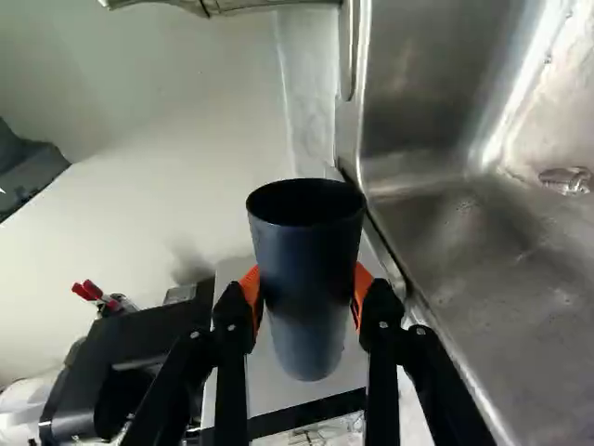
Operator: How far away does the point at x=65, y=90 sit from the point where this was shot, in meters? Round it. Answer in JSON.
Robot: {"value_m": 0.35}
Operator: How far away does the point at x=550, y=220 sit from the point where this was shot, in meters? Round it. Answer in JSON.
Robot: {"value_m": 0.26}
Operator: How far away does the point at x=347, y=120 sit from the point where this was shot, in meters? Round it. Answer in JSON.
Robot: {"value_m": 0.36}
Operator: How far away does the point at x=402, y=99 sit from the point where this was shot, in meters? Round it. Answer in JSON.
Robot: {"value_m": 0.30}
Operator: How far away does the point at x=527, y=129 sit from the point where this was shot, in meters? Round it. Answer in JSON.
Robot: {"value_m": 0.28}
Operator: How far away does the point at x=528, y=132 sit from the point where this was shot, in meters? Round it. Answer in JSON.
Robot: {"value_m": 0.28}
